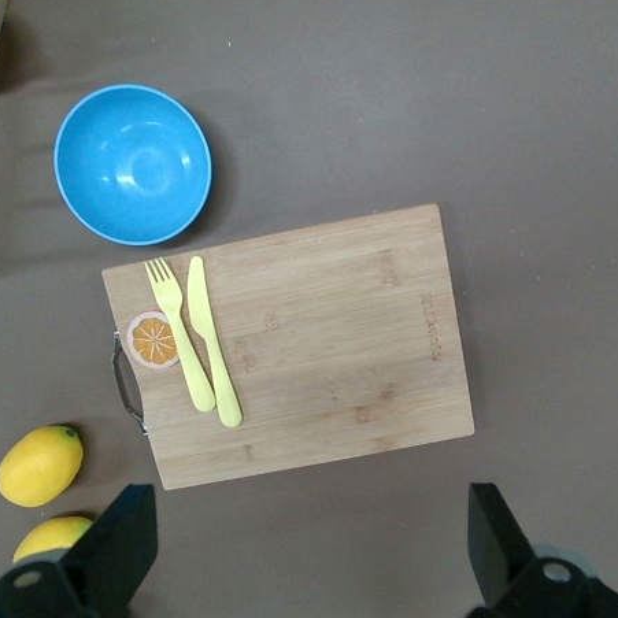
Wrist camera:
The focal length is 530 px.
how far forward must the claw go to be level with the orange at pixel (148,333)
0.353 metres
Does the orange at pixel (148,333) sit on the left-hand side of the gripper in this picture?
yes
